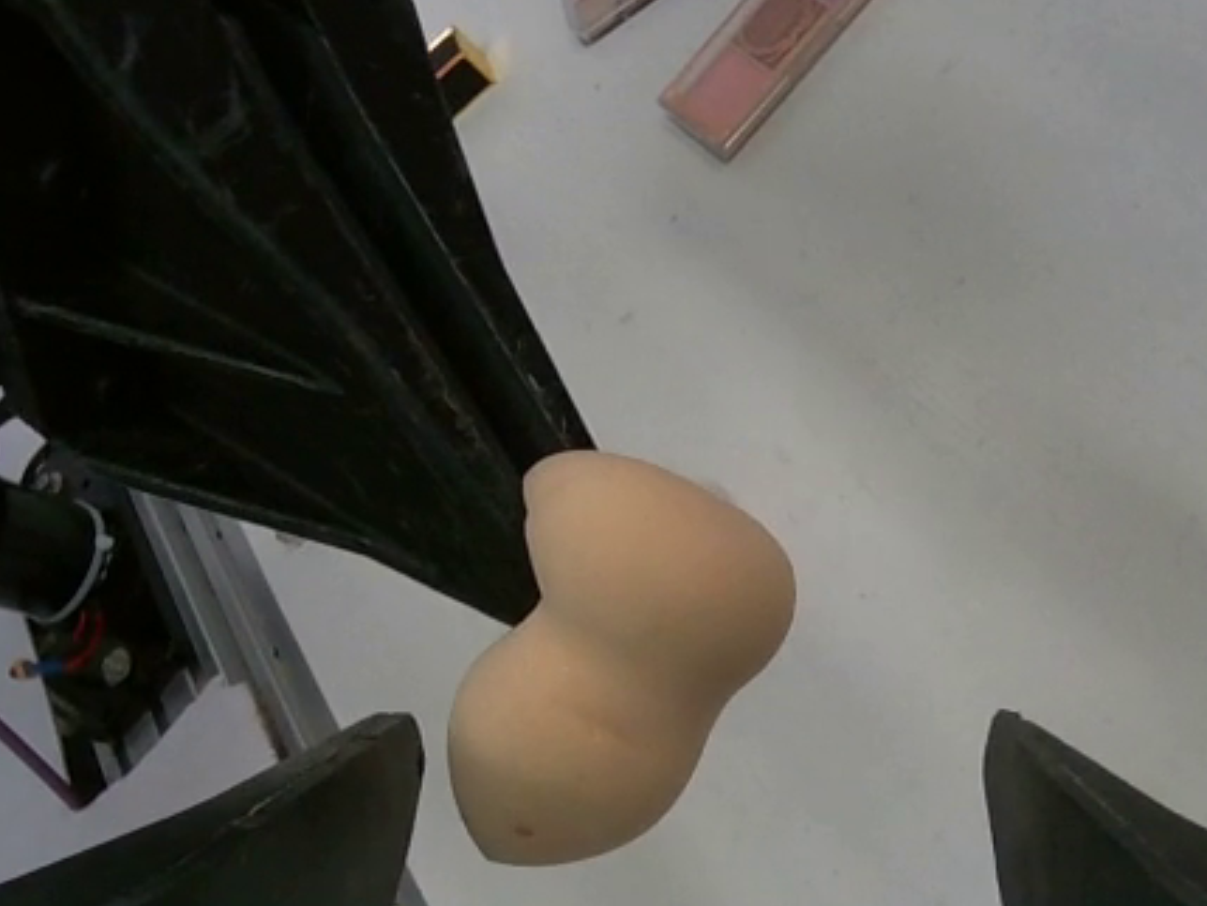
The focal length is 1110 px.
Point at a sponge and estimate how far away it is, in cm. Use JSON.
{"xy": [623, 656], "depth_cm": 12.9}
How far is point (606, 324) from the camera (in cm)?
44.3
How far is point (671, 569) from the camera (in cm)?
12.7
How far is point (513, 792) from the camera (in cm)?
13.3
